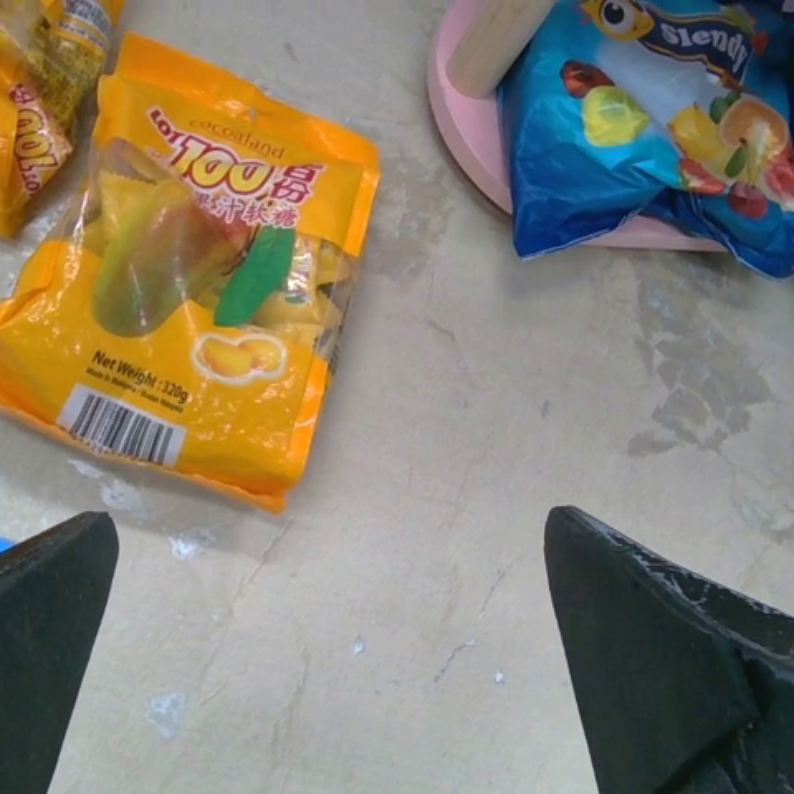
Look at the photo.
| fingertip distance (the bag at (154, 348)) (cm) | 14.2 |
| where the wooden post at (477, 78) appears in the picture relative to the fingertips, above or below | above |
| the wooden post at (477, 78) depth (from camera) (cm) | 36.9 |
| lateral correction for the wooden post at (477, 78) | right |
